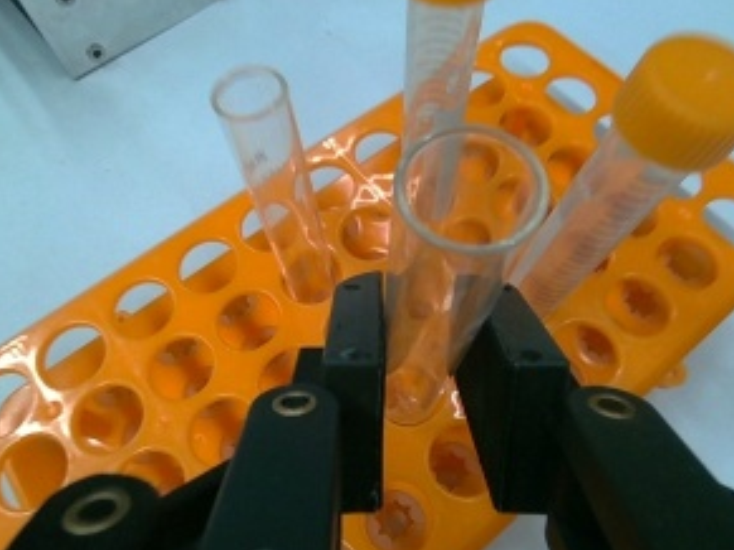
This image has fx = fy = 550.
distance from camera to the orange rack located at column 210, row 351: 155 millimeters
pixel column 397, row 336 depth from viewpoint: 85 millimeters
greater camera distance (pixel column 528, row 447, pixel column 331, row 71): pixel column 331, row 71
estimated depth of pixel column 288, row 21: 278 millimeters
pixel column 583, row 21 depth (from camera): 273 millimeters
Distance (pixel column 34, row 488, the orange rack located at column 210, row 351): 56 millimeters
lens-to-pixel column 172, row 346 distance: 155 millimeters
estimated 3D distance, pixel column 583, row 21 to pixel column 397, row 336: 254 millimeters
